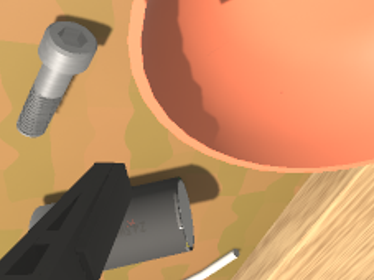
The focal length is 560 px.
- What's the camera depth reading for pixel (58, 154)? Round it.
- ~24 cm
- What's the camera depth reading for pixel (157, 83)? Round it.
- ~16 cm
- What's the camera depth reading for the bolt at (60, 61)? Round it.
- ~18 cm
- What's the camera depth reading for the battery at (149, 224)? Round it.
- ~24 cm
